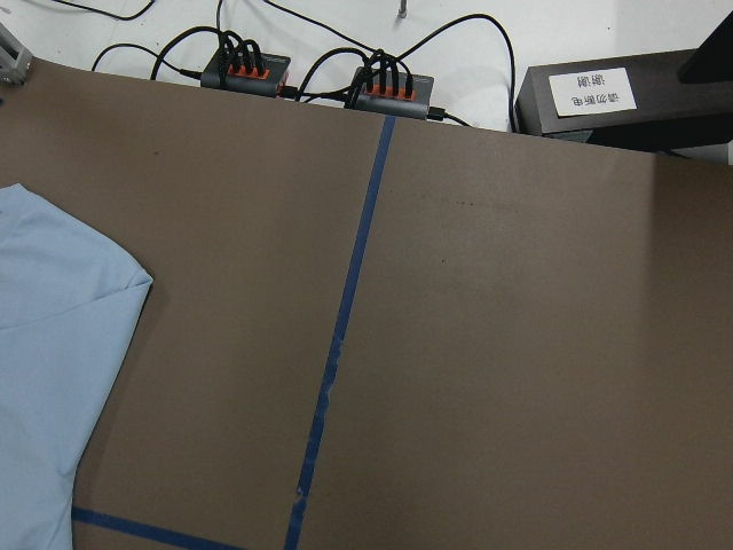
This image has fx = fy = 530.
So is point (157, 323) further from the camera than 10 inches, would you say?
yes
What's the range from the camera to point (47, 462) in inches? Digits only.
17.1
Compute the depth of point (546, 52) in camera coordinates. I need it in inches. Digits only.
25.1
